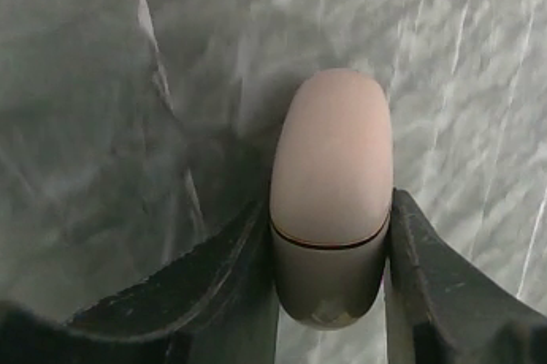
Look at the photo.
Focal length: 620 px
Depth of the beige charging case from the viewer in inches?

4.3 inches

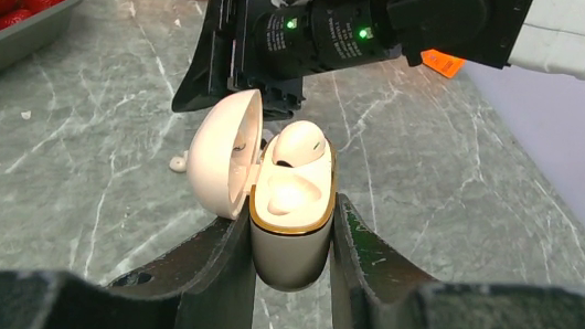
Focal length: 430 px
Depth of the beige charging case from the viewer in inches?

4.6 inches

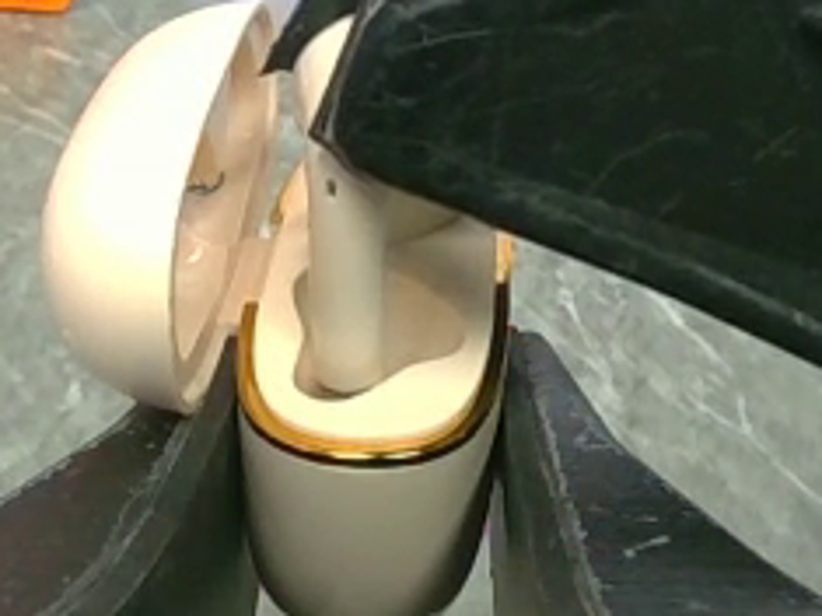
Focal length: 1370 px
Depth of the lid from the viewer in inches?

4.3 inches

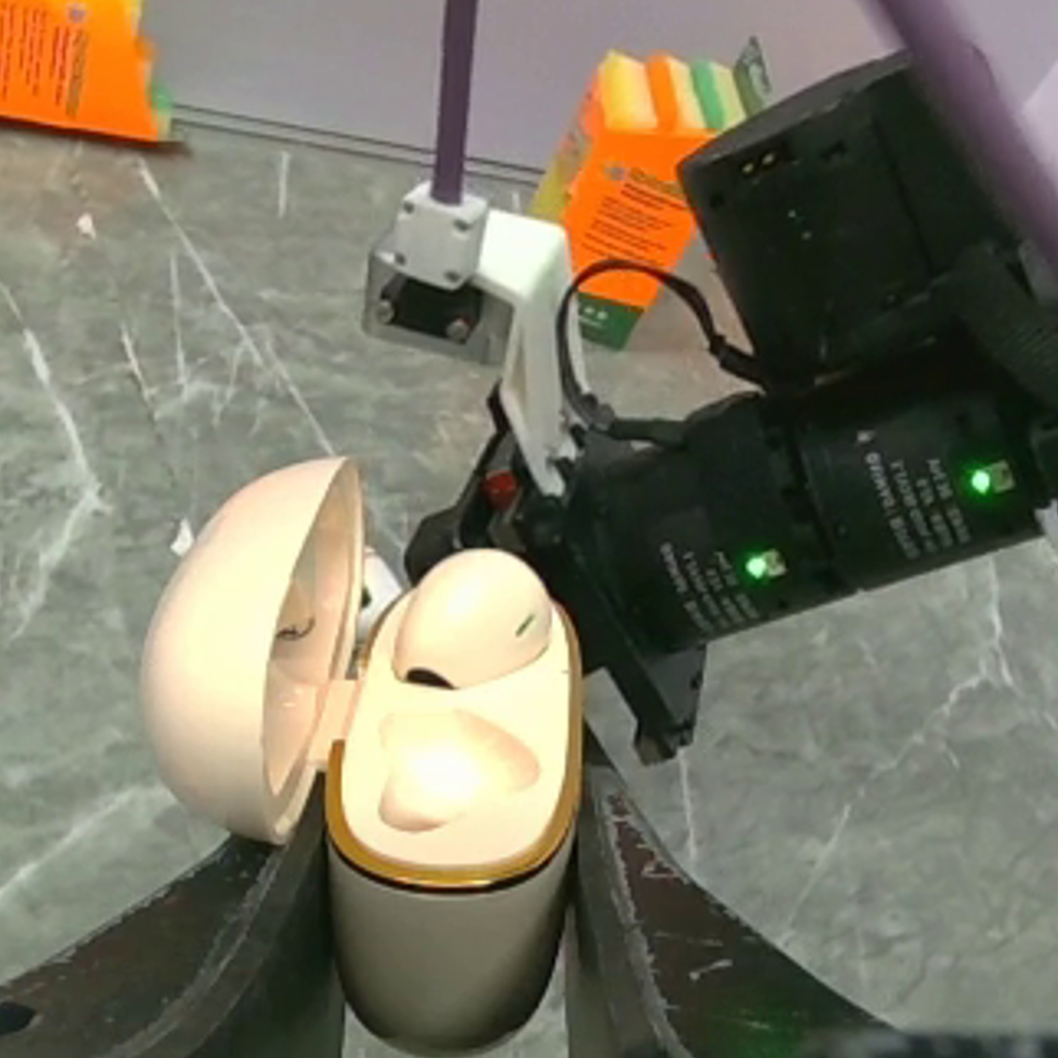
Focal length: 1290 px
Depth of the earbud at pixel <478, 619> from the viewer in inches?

5.1 inches

